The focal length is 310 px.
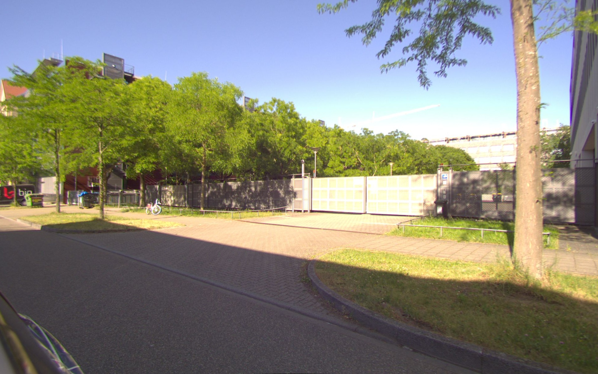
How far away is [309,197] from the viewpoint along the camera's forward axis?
20.1 metres

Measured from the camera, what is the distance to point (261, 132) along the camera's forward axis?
25.0 metres

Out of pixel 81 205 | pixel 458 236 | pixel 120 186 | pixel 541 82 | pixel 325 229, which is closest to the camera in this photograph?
pixel 541 82

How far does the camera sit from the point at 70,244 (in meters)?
9.06

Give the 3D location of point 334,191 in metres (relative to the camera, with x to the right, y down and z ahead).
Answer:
(2.48, 0.32, 18.96)

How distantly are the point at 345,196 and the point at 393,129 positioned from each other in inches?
1034

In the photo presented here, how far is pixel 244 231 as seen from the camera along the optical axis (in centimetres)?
1096

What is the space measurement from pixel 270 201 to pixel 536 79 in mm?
18990

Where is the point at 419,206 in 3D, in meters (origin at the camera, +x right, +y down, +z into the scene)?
(6.29, 1.00, 15.69)

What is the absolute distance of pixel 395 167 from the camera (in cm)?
3381

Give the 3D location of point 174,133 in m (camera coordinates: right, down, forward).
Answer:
(-6.65, -2.84, 17.30)

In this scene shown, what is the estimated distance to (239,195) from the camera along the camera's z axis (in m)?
24.6

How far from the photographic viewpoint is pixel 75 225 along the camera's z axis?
43.6 ft

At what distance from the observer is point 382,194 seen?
1701 cm

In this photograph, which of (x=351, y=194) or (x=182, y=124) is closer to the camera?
(x=182, y=124)

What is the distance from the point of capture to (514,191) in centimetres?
1296

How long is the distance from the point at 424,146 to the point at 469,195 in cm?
2687

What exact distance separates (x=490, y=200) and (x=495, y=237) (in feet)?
19.8

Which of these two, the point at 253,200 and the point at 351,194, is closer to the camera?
the point at 351,194

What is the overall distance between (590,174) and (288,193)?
49.2 ft

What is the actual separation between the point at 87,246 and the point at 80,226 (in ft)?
14.7

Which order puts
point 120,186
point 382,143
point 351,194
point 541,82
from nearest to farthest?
1. point 541,82
2. point 351,194
3. point 382,143
4. point 120,186

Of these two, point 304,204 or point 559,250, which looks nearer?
point 559,250
